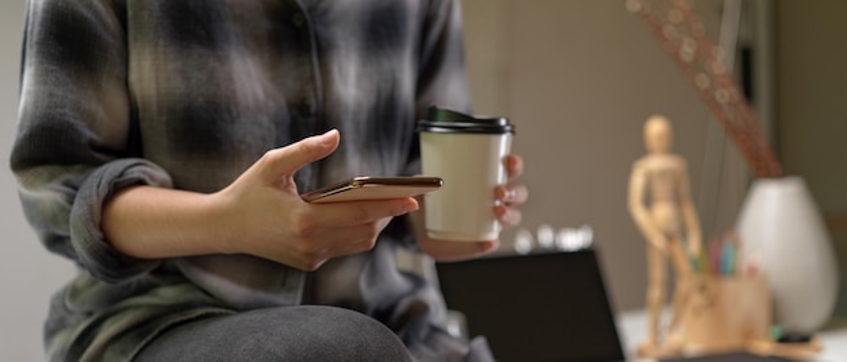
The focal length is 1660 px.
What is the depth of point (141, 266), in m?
1.54
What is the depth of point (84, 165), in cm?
152.7
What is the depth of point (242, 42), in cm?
153.3
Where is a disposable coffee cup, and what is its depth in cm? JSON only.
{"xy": [463, 172], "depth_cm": 157.4}
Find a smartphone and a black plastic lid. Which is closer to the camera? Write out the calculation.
Smartphone: pixel (374, 189), depth ≈ 140.7 cm
Black plastic lid: pixel (462, 123), depth ≈ 157.6 cm
Compare the depths: 140.7 < 157.6
Answer: smartphone
